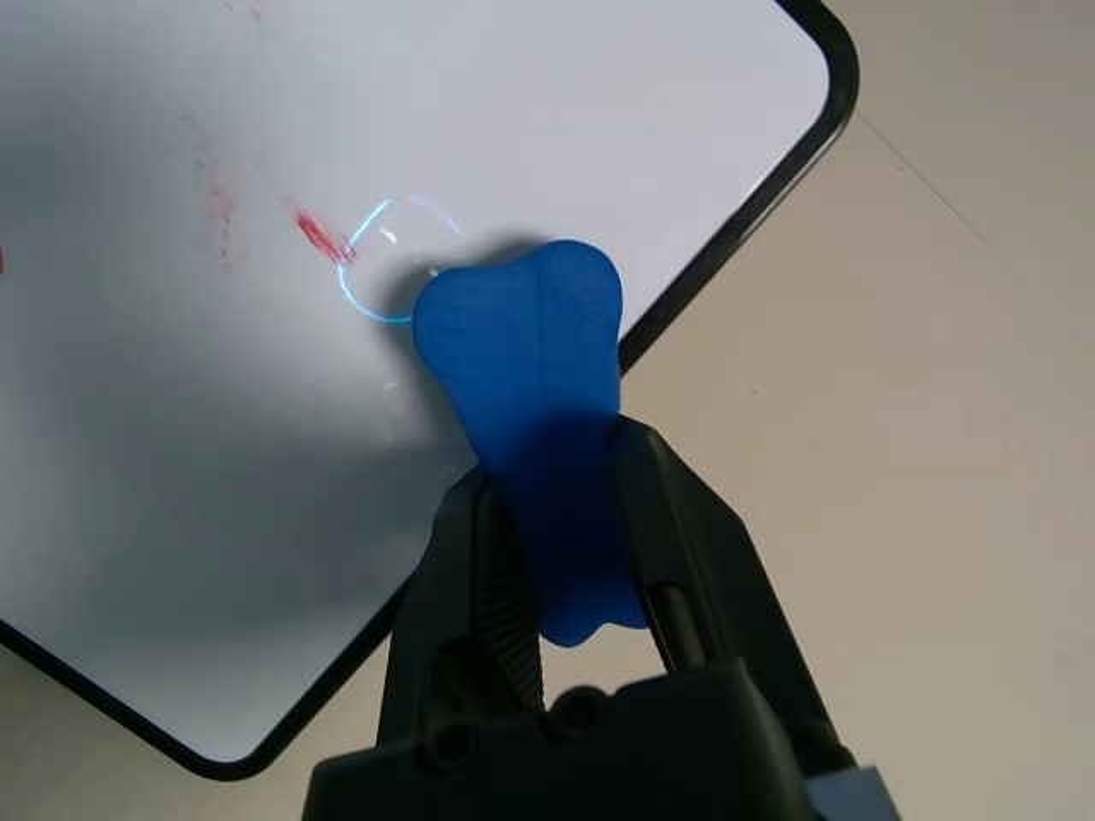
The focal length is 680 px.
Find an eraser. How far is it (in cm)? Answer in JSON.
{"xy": [532, 366], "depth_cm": 12.3}
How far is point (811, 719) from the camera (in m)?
0.069
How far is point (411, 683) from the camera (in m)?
0.085
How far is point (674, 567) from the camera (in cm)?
8.7
